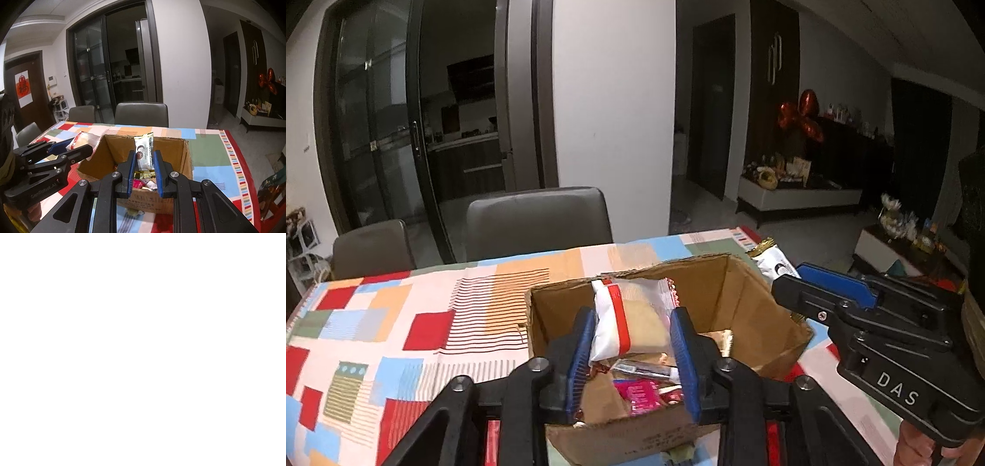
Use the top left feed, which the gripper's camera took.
Operator: which is deeper the bar located at (144, 154) or the box located at (187, 161)
[A] the box
[B] the bar
Robot: [A]
Operator: If I drew a straight line from the spot at pixel (164, 95) to the bar located at (144, 154), how long would it be?
[A] 125 cm
[B] 67 cm
Robot: [A]
Operator: Which would the camera see as farther away: the spot at pixel (127, 108) or the spot at pixel (77, 169)?
[A] the spot at pixel (77, 169)
[B] the spot at pixel (127, 108)
Robot: [B]
